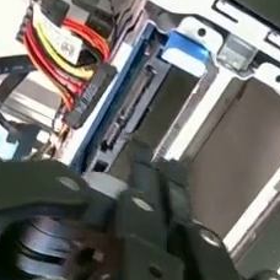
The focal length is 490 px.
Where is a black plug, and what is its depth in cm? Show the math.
Position in the image: (85, 98)
Edges: (70, 127), (110, 64)
Apparent size = √((110 - 70)² + (127 - 64)²) = 75 px
Physical size ≈ 2.5 cm
Distance = focal length × physical size / apparent size = 490 × 2.5 / 75 = 16.3 cm
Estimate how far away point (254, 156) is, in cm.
26.8
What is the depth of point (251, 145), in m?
0.278
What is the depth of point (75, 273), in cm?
11.2
